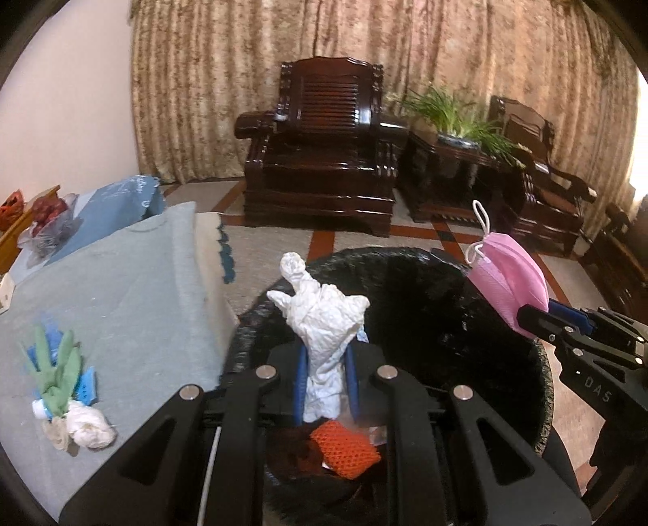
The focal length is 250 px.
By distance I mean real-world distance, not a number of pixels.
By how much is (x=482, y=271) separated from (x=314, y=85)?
1758 millimetres

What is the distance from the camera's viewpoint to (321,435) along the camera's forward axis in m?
0.321

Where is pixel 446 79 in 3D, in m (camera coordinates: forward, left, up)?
(1.307, -0.899, 1.390)

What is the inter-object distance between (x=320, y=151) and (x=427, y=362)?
1336mm

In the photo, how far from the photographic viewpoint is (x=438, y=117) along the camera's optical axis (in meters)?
1.222

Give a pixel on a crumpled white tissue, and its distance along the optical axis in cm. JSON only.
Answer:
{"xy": [324, 324], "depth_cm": 9.8}

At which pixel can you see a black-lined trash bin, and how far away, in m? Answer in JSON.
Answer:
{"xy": [405, 283], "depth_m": 0.322}

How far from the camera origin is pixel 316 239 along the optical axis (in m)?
1.272

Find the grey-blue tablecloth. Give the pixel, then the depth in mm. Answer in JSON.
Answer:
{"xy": [134, 291], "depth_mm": 278}

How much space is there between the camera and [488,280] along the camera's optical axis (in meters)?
0.154

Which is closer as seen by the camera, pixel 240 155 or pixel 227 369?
pixel 227 369

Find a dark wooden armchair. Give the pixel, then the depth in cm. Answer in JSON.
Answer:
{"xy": [324, 162], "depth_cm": 119.6}

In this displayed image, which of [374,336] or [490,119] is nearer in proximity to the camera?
[374,336]

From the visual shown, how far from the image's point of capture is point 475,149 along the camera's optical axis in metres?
1.204

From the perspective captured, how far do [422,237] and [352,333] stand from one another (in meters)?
1.349

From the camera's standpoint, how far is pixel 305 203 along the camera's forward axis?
1238 millimetres

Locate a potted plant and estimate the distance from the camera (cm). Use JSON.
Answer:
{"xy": [458, 117], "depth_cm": 117.1}

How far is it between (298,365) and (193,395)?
0.038 metres

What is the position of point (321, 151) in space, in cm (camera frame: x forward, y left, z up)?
(137.8, 2.9, 67.7)

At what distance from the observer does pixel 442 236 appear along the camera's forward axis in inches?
52.84

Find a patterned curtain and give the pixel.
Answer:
[365,41]

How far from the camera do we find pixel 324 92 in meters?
1.405

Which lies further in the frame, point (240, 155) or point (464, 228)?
point (240, 155)
